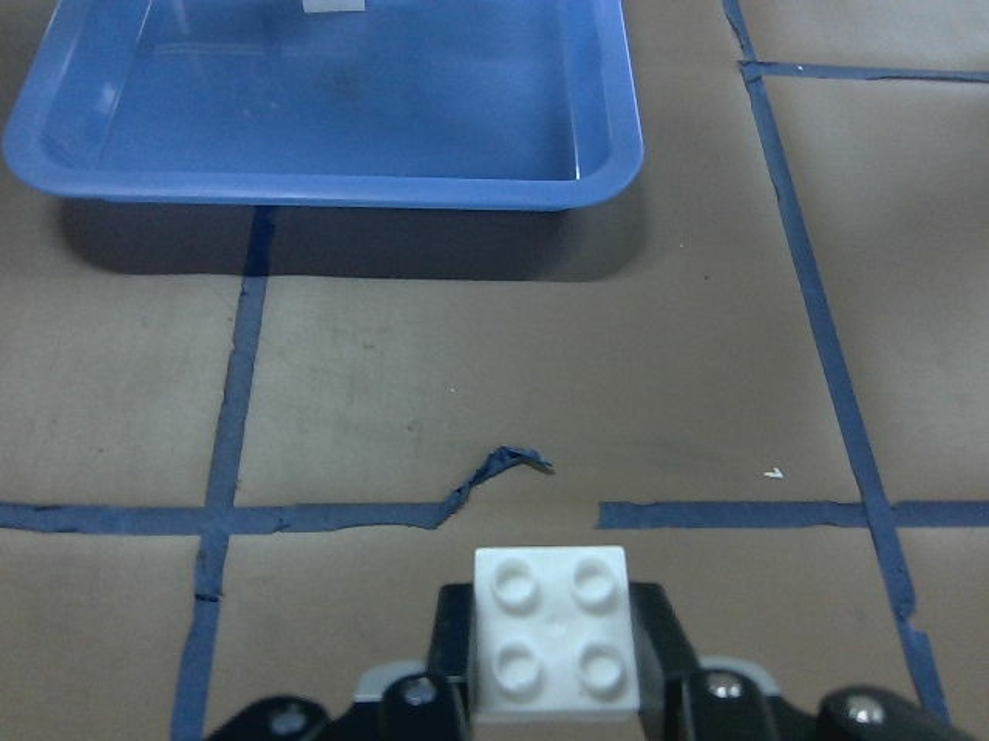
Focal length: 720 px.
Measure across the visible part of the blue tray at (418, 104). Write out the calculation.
Actual size ~ 26.1 cm
Edges: (17, 104), (635, 104)
Size in pixels = 635 - 17 = 618 px
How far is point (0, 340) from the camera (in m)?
0.282
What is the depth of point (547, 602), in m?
0.151
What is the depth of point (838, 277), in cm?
31.9
